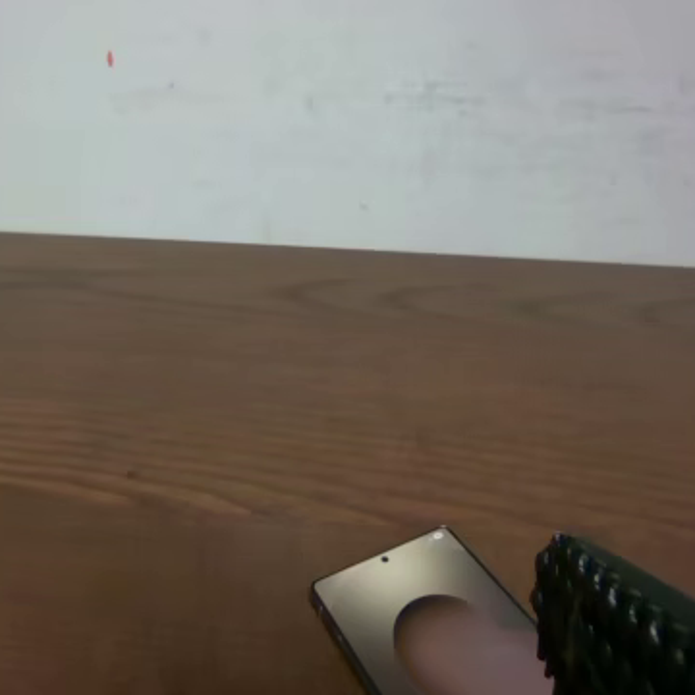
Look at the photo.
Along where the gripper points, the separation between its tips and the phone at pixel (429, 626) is 4 inches.
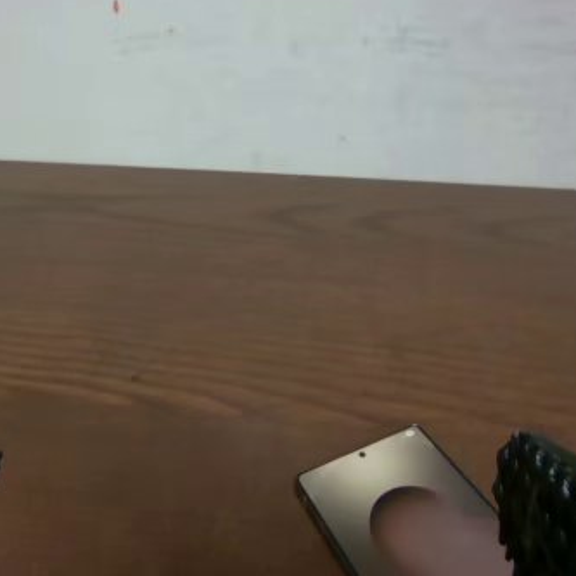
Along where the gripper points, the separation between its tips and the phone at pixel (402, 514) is 4 inches.
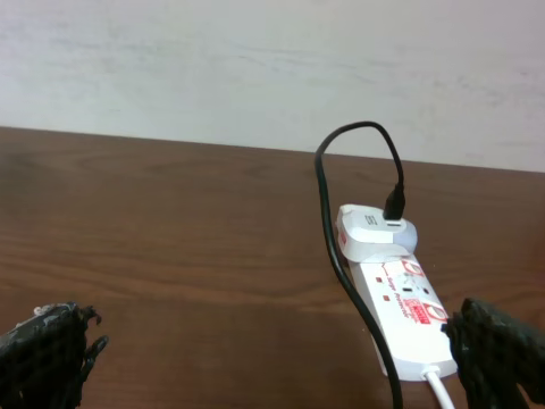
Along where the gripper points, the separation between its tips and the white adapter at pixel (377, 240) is 9 inches.
